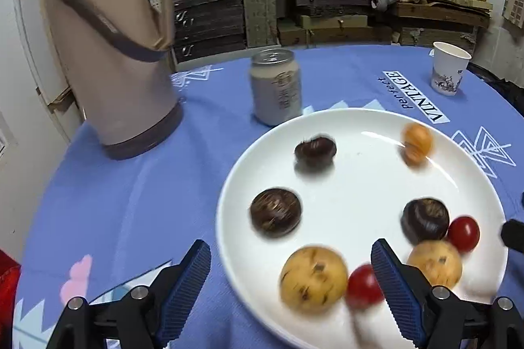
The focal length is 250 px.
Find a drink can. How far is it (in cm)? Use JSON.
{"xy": [276, 91], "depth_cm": 28.4}
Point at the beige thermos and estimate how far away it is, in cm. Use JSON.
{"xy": [109, 36], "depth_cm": 18.9}
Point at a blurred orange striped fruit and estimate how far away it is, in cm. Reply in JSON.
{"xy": [416, 143], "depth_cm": 23.6}
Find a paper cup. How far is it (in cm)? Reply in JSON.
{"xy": [450, 67], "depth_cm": 32.8}
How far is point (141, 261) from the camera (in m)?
0.200
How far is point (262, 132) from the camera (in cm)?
31.5
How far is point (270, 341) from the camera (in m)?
0.152
